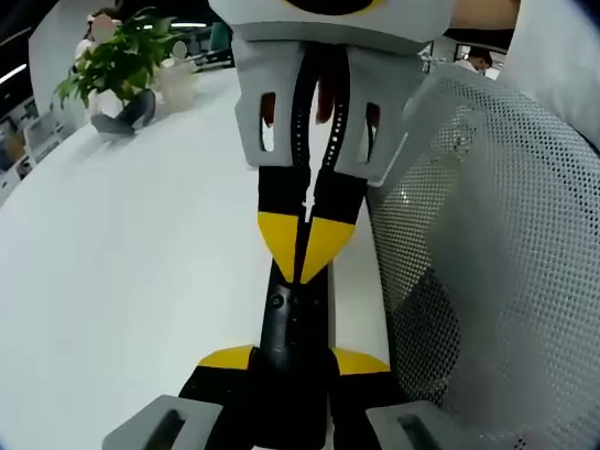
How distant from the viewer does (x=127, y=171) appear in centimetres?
28.6

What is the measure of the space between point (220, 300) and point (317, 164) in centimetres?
19.4

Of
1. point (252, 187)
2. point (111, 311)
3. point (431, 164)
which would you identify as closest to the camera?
point (111, 311)

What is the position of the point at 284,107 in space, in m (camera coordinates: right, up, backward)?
(-0.007, 0.054, -0.098)

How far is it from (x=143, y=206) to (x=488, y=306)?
13.46 inches

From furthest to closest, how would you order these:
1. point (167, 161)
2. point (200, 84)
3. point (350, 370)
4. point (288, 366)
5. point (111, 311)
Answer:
point (200, 84), point (167, 161), point (111, 311), point (288, 366), point (350, 370)

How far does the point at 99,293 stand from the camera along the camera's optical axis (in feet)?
0.475

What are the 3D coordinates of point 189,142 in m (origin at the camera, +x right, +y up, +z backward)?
(-0.181, 0.138, -0.338)

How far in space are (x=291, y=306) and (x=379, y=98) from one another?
12.7cm

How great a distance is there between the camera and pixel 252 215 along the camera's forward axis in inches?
8.46

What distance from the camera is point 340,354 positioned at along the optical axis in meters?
0.095

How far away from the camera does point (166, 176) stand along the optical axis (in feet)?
0.874

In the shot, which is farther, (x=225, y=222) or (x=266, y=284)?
(x=225, y=222)

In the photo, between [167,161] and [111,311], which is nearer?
[111,311]

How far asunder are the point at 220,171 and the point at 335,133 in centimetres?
19.9

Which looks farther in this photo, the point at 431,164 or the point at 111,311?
the point at 431,164

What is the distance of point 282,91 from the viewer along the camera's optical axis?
0.094 metres

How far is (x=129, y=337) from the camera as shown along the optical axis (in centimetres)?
12.4

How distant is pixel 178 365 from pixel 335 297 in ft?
0.389

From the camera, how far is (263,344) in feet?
0.413

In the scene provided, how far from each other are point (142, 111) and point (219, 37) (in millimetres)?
1301

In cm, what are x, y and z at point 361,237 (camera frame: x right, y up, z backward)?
(5.3, -1.0, -19.7)

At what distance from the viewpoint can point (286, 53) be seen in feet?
0.275
